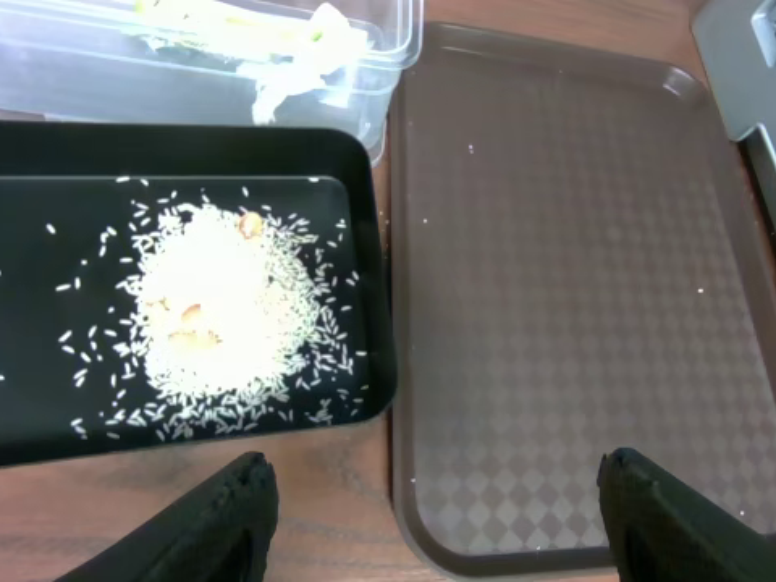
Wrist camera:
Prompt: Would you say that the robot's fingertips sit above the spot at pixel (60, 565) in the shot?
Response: Yes.

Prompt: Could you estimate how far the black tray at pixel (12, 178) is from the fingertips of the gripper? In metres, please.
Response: About 0.348 m from the black tray at pixel (12, 178).

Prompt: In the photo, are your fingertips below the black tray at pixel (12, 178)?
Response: Yes.

